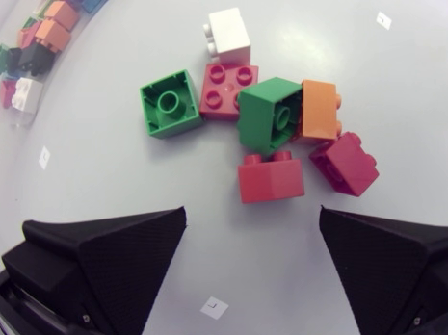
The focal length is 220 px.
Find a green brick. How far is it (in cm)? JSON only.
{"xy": [271, 99], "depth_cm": 9.5}
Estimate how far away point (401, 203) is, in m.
0.138
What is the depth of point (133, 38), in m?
0.141
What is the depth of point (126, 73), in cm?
13.9
